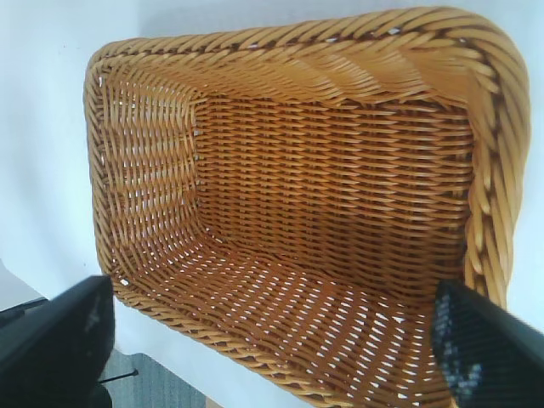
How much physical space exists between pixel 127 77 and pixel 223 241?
151mm

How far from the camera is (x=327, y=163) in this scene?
11.76 inches

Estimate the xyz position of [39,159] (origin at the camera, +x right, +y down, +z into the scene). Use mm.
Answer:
(-299, -45, 560)

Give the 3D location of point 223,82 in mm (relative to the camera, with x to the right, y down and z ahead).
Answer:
(-35, -77, 300)

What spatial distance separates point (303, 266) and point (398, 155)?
0.361ft

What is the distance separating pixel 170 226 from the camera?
0.378 m

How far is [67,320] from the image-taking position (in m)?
0.095

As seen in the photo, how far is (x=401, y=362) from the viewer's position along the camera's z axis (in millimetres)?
235

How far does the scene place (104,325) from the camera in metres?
0.114

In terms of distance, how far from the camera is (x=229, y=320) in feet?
0.921

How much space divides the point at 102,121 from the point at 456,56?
10.21 inches

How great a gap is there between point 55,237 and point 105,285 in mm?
513

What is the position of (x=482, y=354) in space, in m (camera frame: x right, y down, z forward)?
(0.046, 0.036, 0.098)

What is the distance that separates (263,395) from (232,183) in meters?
0.194

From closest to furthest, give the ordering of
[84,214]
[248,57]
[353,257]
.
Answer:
[248,57]
[353,257]
[84,214]

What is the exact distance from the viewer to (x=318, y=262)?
316 mm

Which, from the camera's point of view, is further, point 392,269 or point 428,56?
point 392,269

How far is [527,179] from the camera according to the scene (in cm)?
23.2

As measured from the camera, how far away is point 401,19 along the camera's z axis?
0.548 feet

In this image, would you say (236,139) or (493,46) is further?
(236,139)

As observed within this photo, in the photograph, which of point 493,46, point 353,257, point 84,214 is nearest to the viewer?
point 493,46

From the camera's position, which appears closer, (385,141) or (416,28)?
(416,28)

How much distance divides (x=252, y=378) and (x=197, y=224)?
0.149 meters
